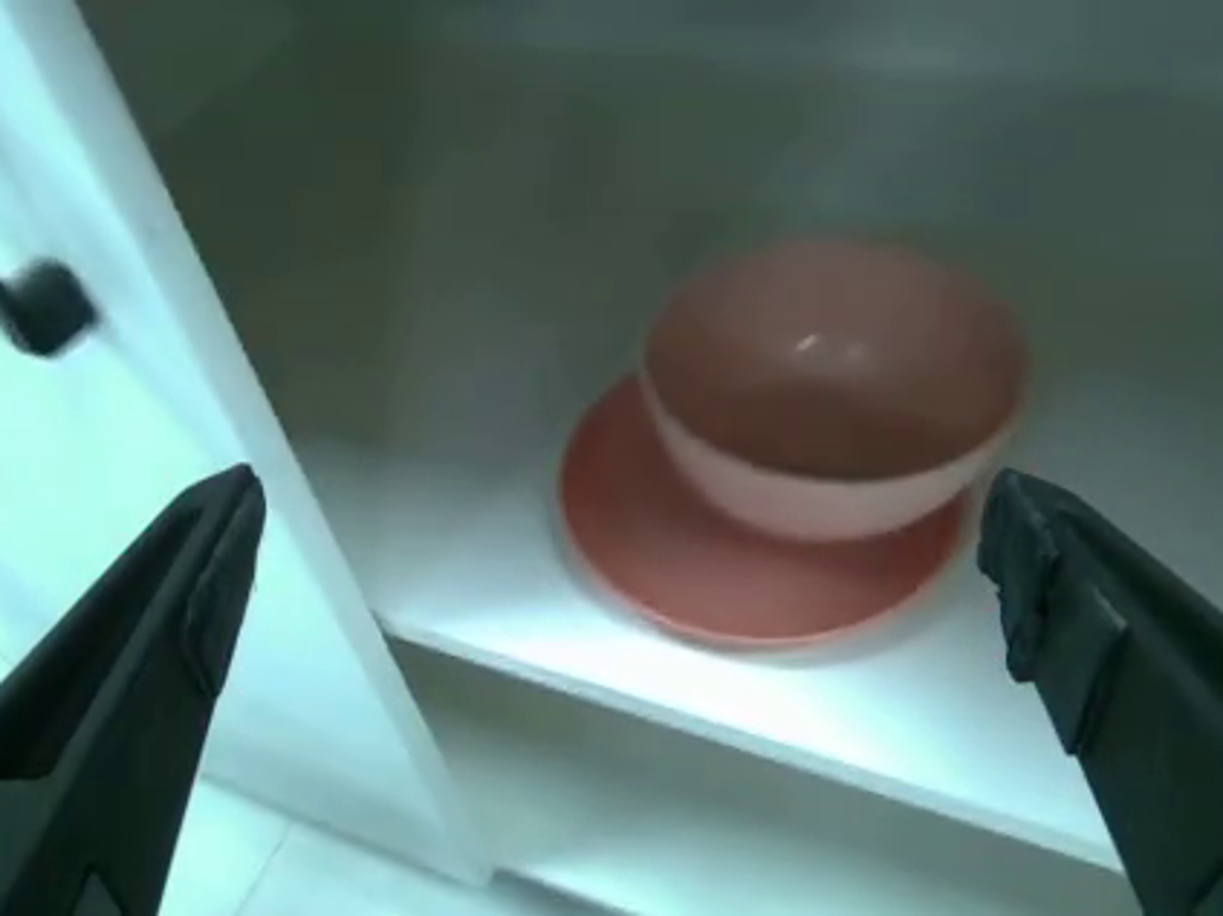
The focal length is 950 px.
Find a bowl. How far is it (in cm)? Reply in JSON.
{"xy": [834, 374], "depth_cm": 38.7}
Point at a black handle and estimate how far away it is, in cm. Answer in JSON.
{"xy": [41, 307], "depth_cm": 23.2}
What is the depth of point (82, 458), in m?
0.314
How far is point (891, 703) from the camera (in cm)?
32.5
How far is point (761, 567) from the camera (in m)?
0.349
